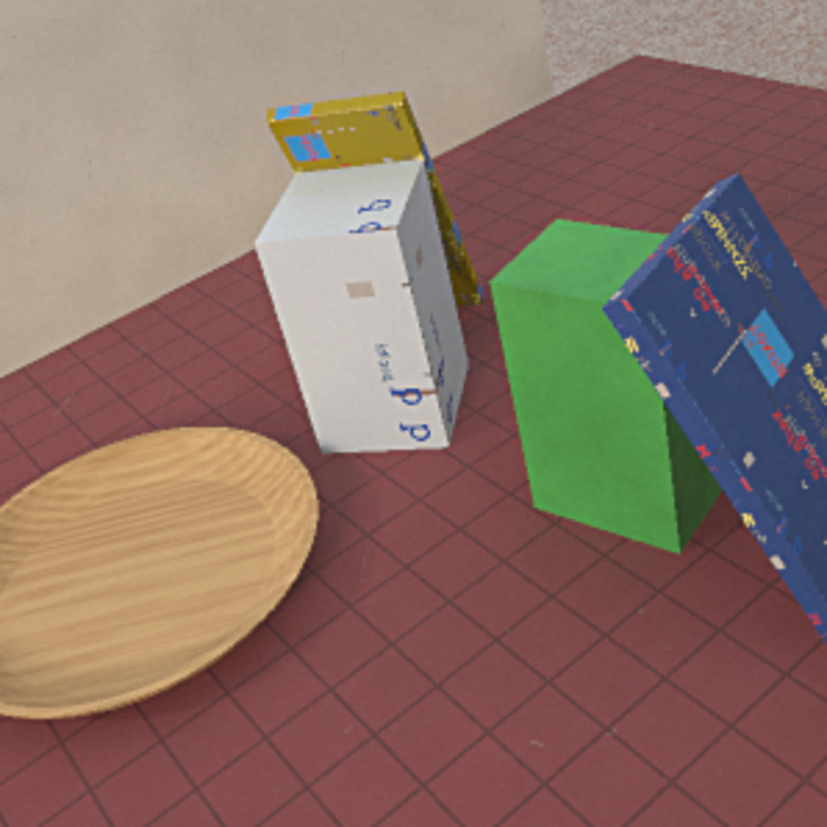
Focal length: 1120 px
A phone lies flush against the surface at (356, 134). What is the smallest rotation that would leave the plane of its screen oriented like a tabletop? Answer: About 64°
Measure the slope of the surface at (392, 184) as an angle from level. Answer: About 0°
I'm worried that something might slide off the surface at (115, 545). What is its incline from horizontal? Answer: About 0°
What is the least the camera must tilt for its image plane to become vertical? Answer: About 36°
